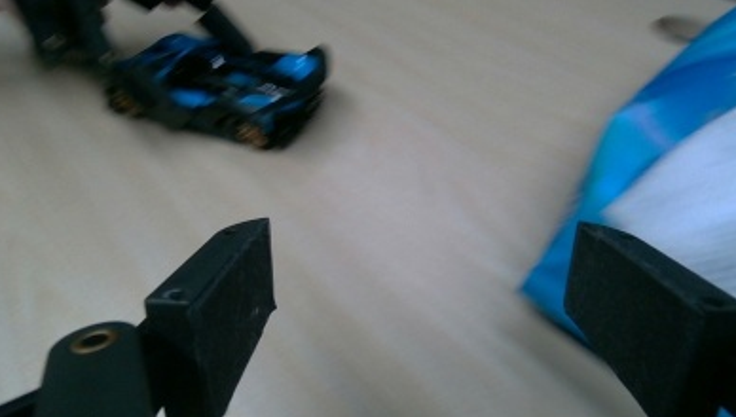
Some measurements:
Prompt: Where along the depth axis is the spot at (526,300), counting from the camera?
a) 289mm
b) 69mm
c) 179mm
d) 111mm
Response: c) 179mm

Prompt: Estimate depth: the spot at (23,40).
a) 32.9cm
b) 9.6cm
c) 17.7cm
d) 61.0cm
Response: a) 32.9cm

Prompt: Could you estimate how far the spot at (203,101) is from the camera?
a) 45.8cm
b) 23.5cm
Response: b) 23.5cm

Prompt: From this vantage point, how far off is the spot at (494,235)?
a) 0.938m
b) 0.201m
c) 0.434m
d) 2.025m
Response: b) 0.201m

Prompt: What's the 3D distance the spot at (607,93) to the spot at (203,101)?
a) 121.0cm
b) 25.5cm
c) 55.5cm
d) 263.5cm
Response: b) 25.5cm

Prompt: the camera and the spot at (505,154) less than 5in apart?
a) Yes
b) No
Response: b) No

